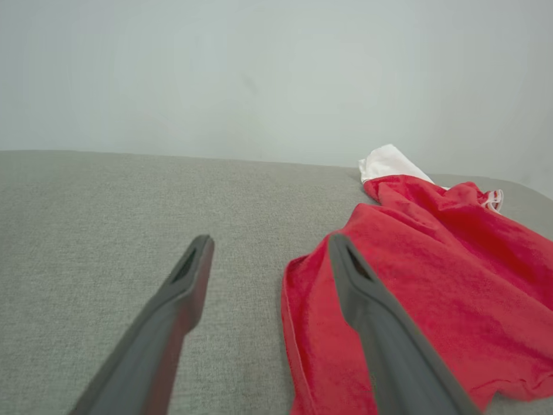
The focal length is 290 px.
Relative to the camera, the spot at pixel [433, 239] sits at a depth of 9.2 inches.
As the crow flies, the spot at pixel [236, 222] to the spot at pixel [94, 255] is 4.9 inches.
Comparing the spot at pixel [94, 255] and the spot at pixel [515, 112], the smaller distance from the camera belongs to the spot at pixel [94, 255].
